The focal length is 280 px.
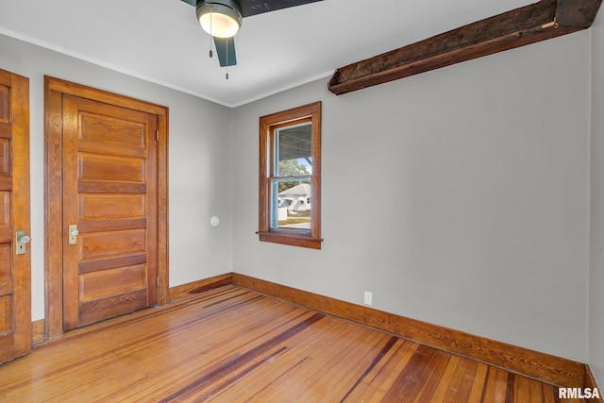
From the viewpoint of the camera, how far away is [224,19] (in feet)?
5.52

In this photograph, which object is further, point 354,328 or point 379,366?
point 354,328

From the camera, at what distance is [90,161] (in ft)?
9.29

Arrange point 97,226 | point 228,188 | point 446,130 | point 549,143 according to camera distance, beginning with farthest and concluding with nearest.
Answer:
point 228,188 → point 97,226 → point 446,130 → point 549,143

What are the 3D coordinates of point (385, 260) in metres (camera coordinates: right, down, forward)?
(0.83, 0.58, 2.74)

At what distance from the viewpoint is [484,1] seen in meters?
1.96

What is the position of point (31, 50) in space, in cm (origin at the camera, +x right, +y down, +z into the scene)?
(-240, -134, 246)

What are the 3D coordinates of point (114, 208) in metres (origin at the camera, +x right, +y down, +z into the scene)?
(-2.04, 0.07, 3.01)

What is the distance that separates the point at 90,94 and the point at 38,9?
0.83 metres

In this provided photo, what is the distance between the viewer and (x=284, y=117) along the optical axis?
354 centimetres

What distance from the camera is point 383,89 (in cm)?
277

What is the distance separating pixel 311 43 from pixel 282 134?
142 cm

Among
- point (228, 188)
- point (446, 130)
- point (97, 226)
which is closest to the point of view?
point (446, 130)

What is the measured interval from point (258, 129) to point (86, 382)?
3.12m

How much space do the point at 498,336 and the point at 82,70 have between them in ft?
14.6

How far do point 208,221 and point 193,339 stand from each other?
169 centimetres

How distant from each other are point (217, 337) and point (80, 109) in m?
2.63

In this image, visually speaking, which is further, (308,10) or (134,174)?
(134,174)

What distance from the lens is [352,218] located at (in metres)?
2.96

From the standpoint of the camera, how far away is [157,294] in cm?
335

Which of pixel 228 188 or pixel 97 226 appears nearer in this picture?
pixel 97 226

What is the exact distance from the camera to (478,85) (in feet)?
7.43

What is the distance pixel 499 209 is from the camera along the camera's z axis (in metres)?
2.18
